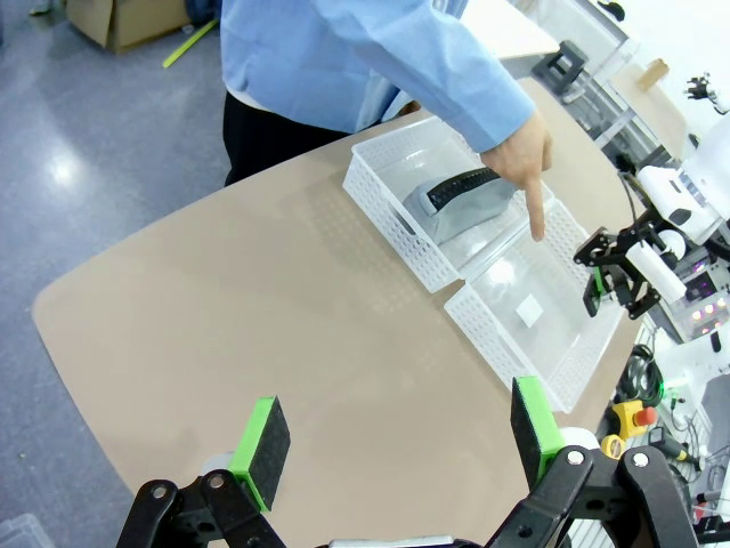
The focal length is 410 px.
Is the spot at pixel (61, 77) more distant from the camera than 1m? True or false?
True
Camera-to-spot at pixel (347, 385) range?
About 0.45m.
What's the camera's distance to the spot at pixel (134, 96)?
Close to 1.54m.
Farther one, the spot at pixel (145, 171) or the spot at pixel (418, 510)?
It would be the spot at pixel (145, 171).
